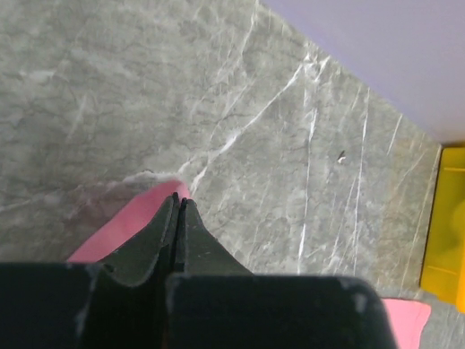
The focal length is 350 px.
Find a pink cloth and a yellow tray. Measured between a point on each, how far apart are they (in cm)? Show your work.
Pink cloth: pixel (409, 316), depth ≈ 50.2 cm
Yellow tray: pixel (459, 196), depth ≈ 50.5 cm
Offset in the image plane ≈ 18.8 cm
Depth offset = 50.5 - 50.2 = 0.3 cm
Total distance = √(offset in the image plane² + depth offset²) = √(18.8² + 0.3²) = 18.8 cm
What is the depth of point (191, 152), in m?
0.248
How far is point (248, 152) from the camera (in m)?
0.284
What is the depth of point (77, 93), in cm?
19.7
